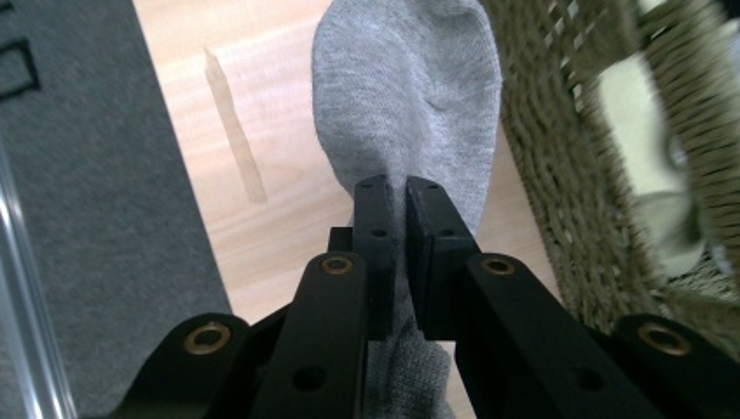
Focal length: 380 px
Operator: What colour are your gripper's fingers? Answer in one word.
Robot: Black
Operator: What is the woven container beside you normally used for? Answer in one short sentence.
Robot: It is normally used for storing or carrying things.
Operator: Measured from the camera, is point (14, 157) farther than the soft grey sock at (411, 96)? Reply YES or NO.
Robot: YES
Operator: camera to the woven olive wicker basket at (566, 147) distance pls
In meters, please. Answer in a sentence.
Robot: Along the camera's viewing axis, the woven olive wicker basket at (566, 147) is 0.160 m out.
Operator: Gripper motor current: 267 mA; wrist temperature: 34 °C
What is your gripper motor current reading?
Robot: 267 mA
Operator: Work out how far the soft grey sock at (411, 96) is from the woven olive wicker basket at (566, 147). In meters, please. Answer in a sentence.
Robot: The Euclidean distance from the soft grey sock at (411, 96) to the woven olive wicker basket at (566, 147) measures 0.072 m.
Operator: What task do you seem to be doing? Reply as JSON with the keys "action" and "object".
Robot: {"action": "picking up or placing", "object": "grey sock"}
